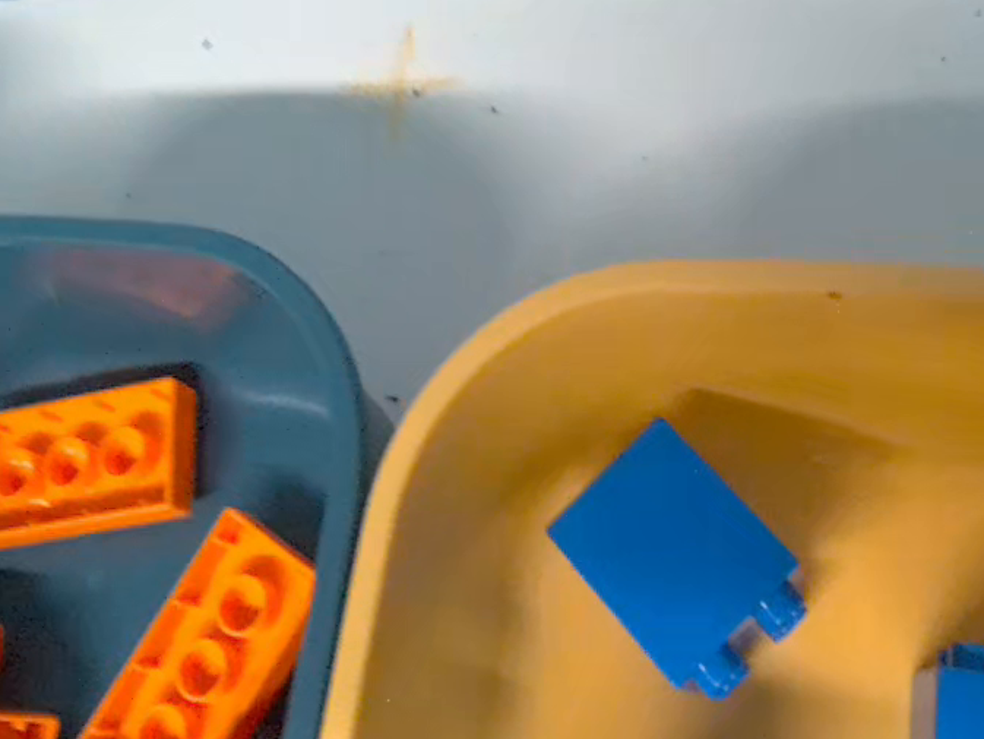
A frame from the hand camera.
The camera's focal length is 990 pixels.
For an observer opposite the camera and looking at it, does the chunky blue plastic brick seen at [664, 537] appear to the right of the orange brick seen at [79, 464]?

No

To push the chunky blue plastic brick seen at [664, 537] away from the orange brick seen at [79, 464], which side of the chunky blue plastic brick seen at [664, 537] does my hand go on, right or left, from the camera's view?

Left

